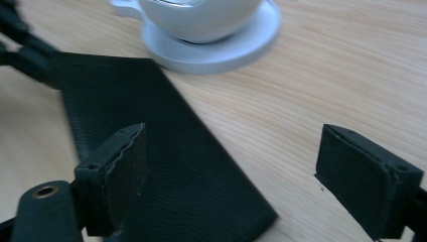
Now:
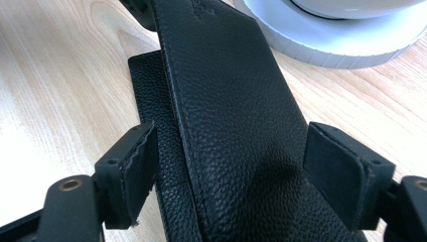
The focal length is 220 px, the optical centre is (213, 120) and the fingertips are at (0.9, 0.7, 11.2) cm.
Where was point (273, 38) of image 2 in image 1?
[173, 65]
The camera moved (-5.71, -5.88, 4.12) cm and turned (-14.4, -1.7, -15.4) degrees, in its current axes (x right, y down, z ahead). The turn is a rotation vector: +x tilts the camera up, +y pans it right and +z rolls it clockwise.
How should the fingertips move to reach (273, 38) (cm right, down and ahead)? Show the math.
Match in image 1: (173, 65)
Lens distortion: small
Corrected for the turn = (173, 65) rotated by (14.4, 1.7, 15.4) degrees = (201, -7)
Disparity in x = 201 - 273 = -72 px
Pixels from centre = 201 - 213 = -12 px
Depth = (focal length × move right - pixels from centre × move ahead) / disparity = (220 × (-5.71) - (-12) × 4.12) / (-72) = (-1256.2 - (-49.44)) / (-72) = -1206.76 / (-72) = 16.8 cm
Right of the camera = (x - centre x) × depth / focal length = (273 - 213) × 16.8 / 220 = 4.6 cm
Down from the camera = (y - centre y) × depth / focal length = (38 - 120) × 16.8 / 220 = -6.3 cm
From the fingertips = (right, down, depth) - fingertips = (4.6, -6.3, 16.8) - (0.9, 0.7, 11.2) = (3.7, -7.0, 5.6) cm
Is that point where the fingertips would close? no
